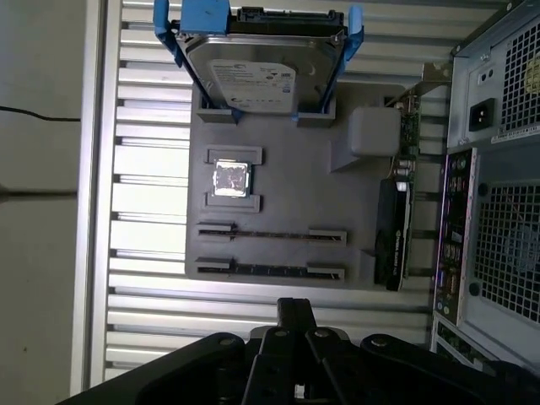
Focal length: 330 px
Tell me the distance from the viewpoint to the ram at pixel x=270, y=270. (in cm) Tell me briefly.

33.0 centimeters or so.

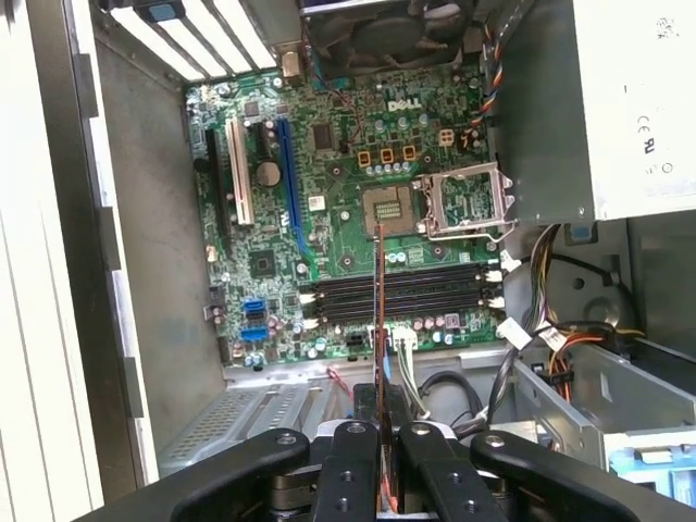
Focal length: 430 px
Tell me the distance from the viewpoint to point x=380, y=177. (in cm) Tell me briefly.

35.2 centimeters or so.

